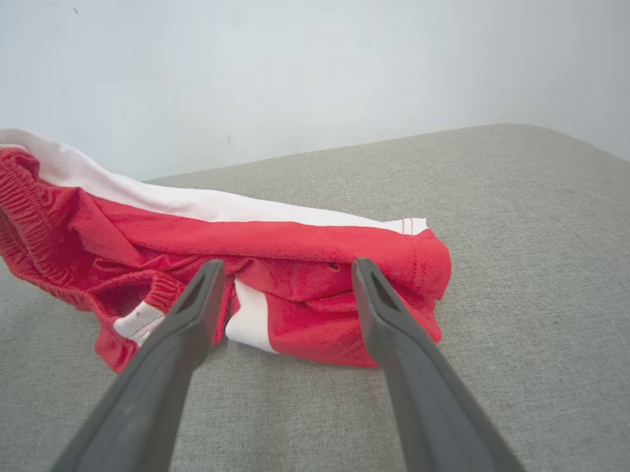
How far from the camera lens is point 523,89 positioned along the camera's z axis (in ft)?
1.982

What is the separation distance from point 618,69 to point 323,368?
776mm

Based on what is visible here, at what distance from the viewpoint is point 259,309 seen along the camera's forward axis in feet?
0.619

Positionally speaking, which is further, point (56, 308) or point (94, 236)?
point (56, 308)

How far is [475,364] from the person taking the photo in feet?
0.560

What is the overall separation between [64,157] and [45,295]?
4.96 inches

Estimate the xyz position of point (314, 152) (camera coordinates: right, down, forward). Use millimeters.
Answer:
(-1, -115, 451)

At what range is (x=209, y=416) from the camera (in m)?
0.165

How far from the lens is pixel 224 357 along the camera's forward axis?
0.189 m

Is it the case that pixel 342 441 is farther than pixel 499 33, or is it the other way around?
pixel 499 33

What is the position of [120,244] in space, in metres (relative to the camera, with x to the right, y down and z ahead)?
(-0.131, 0.006, 0.208)

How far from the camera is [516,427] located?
5.78 inches

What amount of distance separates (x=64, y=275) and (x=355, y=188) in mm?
257

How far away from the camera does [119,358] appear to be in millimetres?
187

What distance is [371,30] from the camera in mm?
554

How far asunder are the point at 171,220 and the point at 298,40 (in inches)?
18.47

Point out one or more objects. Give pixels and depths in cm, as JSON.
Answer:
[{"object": "garment", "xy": [273, 249], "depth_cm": 19.2}]

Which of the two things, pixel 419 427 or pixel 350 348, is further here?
pixel 350 348
